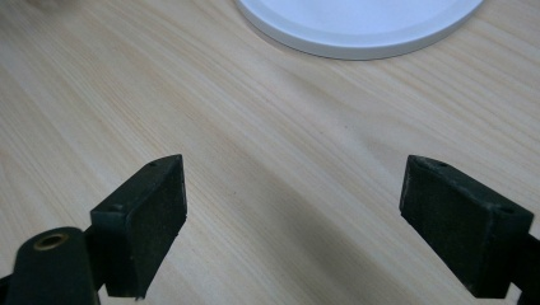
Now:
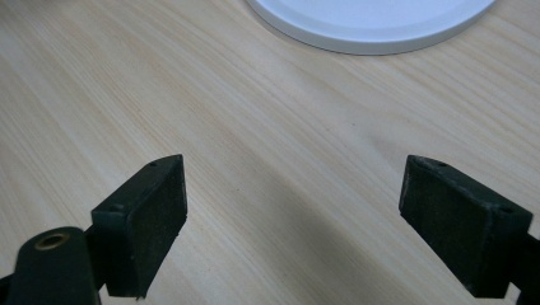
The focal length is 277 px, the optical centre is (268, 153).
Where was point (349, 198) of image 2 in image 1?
[343, 199]
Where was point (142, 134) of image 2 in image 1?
[141, 141]
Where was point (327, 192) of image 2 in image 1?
[322, 193]
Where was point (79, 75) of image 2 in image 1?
[80, 86]
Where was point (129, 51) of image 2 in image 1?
[127, 61]
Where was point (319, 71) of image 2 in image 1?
[311, 77]
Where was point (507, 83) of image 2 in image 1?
[494, 83]
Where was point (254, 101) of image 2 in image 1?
[249, 106]
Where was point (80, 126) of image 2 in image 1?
[81, 135]
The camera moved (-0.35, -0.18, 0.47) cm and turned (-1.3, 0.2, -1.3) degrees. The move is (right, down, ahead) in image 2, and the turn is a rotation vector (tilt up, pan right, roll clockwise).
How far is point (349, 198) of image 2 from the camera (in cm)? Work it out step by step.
In image 1: (343, 199)
Lens distortion: small
Corrected for the turn = (343, 199) rotated by (1.3, -0.2, 1.3) degrees = (341, 194)
Parallax in x = 341 - 349 = -8 px, too small to triangulate
Estimated depth ~ 16.0 cm
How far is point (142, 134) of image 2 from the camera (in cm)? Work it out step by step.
In image 1: (141, 141)
Lens distortion: small
Corrected for the turn = (141, 141) rotated by (1.3, -0.2, 1.3) degrees = (140, 132)
Parallax in x = 140 - 142 = -2 px, too small to triangulate
Estimated depth ~ 18.4 cm
